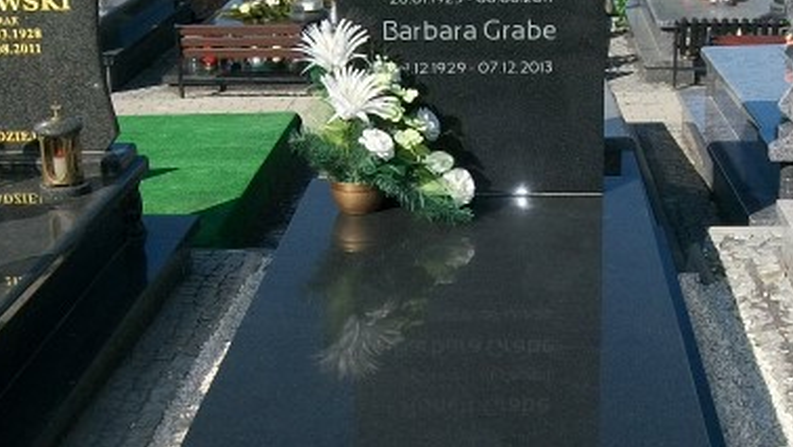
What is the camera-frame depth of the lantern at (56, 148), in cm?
388.1
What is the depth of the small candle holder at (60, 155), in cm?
388.1
